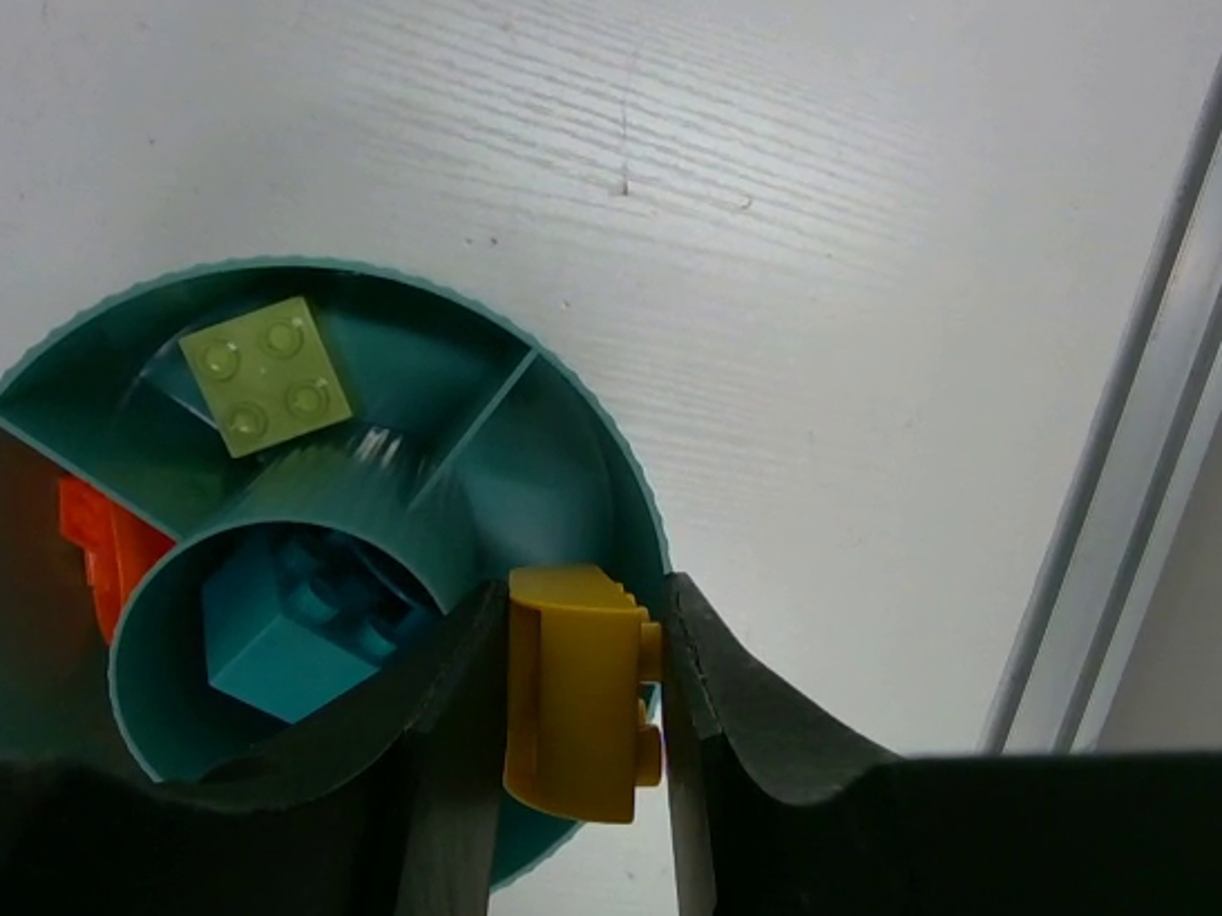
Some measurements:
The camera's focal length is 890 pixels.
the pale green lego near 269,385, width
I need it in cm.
Best guess: 3 cm.
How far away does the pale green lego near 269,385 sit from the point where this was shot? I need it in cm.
Close to 21 cm.
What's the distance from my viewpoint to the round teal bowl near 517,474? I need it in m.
That's 0.22 m.
